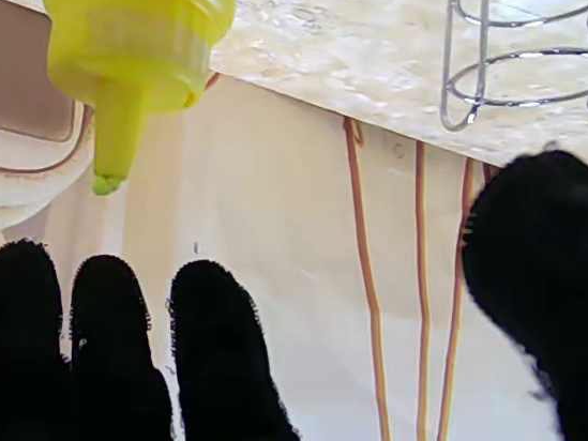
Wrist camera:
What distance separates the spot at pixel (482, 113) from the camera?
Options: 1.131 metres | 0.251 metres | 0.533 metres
0.533 metres
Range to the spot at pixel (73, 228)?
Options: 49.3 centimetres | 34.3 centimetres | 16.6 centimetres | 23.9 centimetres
34.3 centimetres
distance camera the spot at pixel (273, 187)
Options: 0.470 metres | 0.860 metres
0.470 metres
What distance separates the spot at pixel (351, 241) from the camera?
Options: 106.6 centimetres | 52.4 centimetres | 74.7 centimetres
52.4 centimetres
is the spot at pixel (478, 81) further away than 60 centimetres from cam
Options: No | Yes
No
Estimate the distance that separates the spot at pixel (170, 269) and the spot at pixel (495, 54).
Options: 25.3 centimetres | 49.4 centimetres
25.3 centimetres
